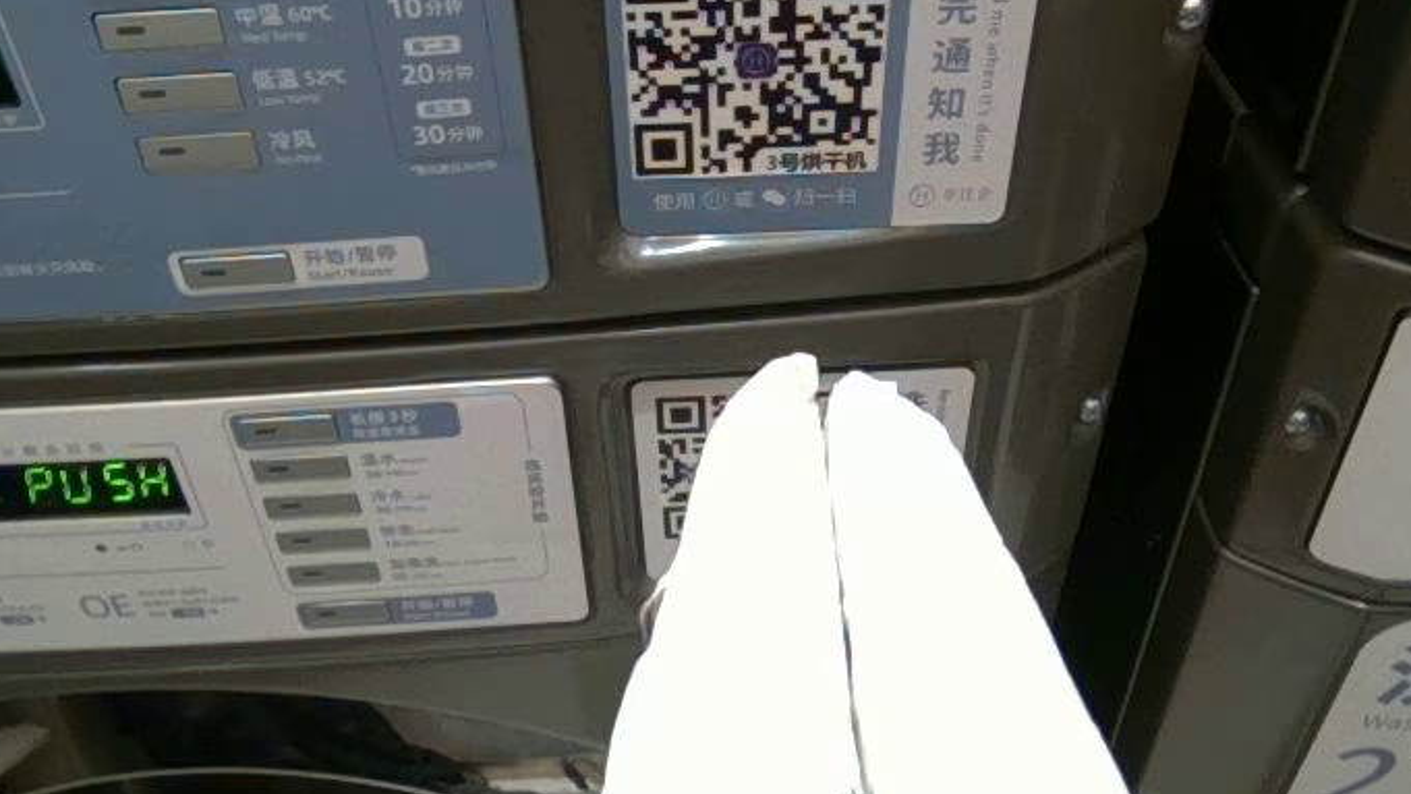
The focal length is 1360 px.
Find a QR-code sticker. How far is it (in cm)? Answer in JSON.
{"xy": [755, 11], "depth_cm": 30.8}
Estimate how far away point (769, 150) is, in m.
0.334
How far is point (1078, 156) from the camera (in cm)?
34.6
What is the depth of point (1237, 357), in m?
0.443
